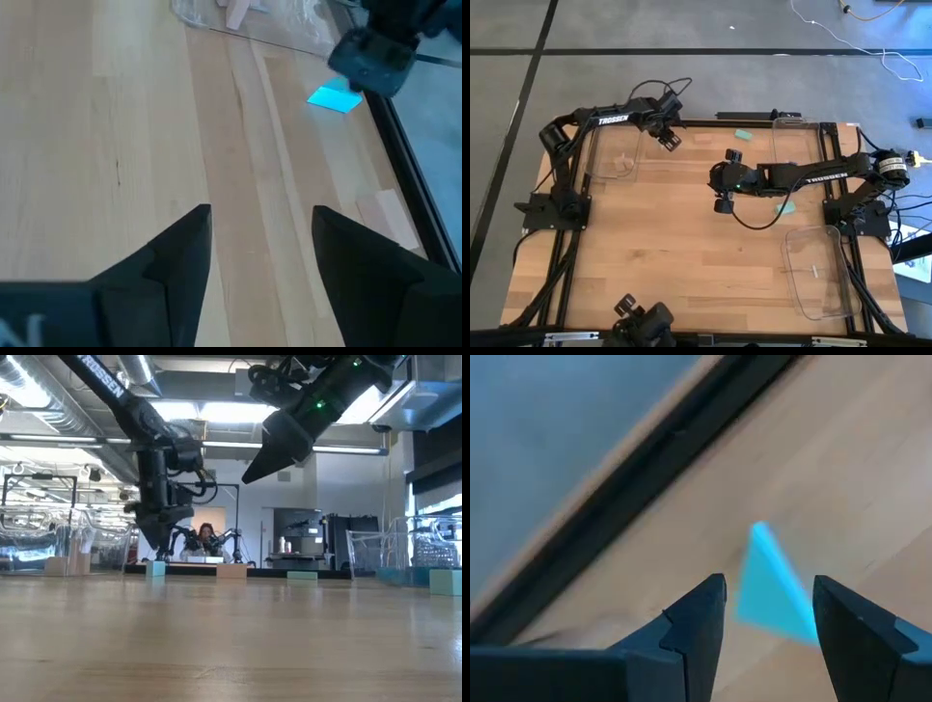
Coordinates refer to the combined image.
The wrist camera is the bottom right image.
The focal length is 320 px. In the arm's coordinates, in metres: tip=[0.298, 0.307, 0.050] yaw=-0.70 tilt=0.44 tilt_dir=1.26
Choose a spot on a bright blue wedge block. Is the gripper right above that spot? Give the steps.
Bright blue wedge block: pixel (770, 591)
Where the gripper would land: (776, 580)
Error right in the image ~ -0.004 m
Error up in the image ~ -0.005 m
Image right, in the arm's axes = (cos(yaw), sin(yaw)) = (cos(-0.70), sin(-0.70)) = (0.765, -0.644)
Image up, in the arm's axes = (-sin(yaw), cos(yaw)) = (0.644, 0.765)
Move = error right * image right + error up * image up = -0.004 * (0.765, -0.644) + (-0.005) * (0.644, 0.765) = (-0.006, -0.001) m
New position = tip + move = (0.298, 0.307) + (-0.006, -0.001) = (0.292, 0.306) m
Length of the move = sqrt((-0.006)**2 + (-0.001)**2) = 0.006 m
Lined up (within 0.02 m)? 0.006 < 0.02, so yes
